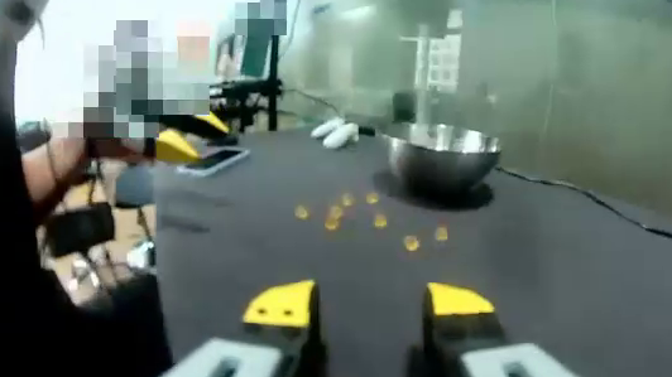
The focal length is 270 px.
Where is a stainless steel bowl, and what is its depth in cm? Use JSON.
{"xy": [438, 158], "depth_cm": 32.3}
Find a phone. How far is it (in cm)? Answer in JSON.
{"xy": [228, 155], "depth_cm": 50.9}
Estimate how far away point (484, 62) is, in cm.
63.5
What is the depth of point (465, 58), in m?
0.68
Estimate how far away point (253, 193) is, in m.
0.37
